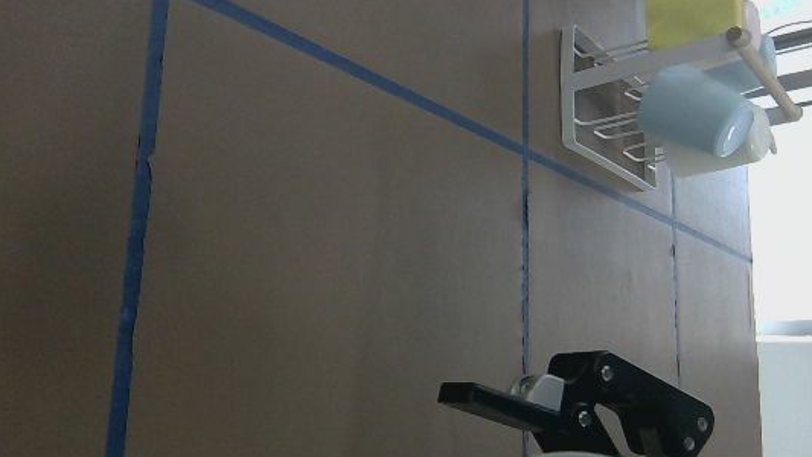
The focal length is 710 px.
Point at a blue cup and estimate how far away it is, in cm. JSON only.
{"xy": [689, 108], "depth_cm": 67.8}
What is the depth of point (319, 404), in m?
0.443
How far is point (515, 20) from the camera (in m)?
0.678
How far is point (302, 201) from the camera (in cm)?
44.8
